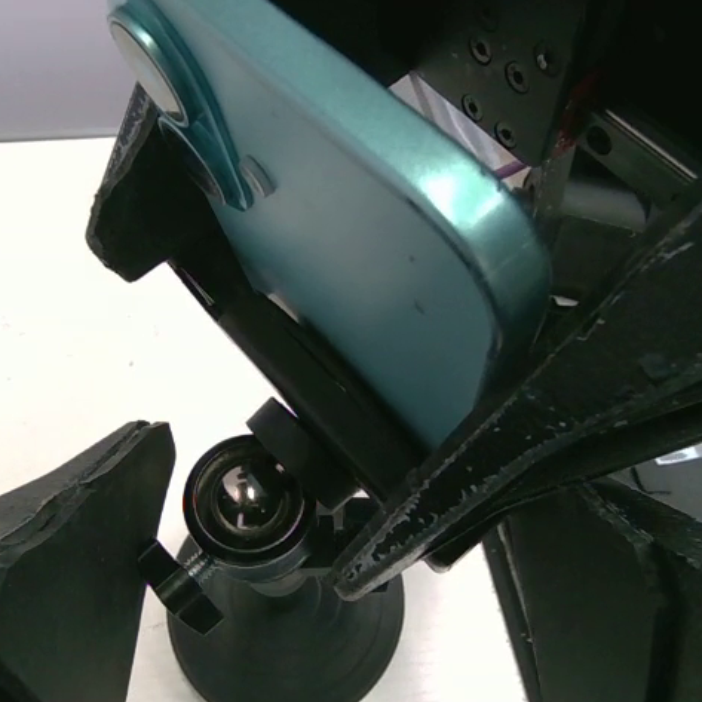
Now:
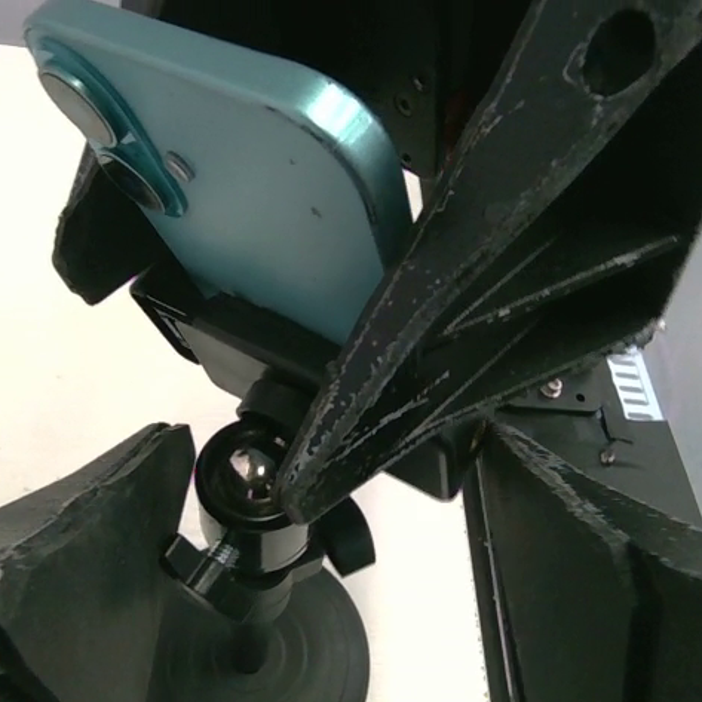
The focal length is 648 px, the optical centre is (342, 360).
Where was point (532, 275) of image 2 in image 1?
moved
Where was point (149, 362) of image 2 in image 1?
hidden
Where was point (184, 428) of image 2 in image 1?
moved
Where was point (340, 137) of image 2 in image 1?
moved
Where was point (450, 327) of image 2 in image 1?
moved
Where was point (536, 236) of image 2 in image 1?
moved
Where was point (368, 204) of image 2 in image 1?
moved
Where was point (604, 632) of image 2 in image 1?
on the gripper
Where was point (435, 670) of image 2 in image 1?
out of view
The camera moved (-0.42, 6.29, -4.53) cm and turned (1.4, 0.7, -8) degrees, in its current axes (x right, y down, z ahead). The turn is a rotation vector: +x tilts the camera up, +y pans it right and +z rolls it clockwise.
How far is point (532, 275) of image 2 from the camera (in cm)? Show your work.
In image 1: it moved, so can't triangulate
Depth ≈ 10.1 cm
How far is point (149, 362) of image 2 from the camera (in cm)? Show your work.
In image 1: hidden, so can't triangulate
Depth ≈ 38.1 cm
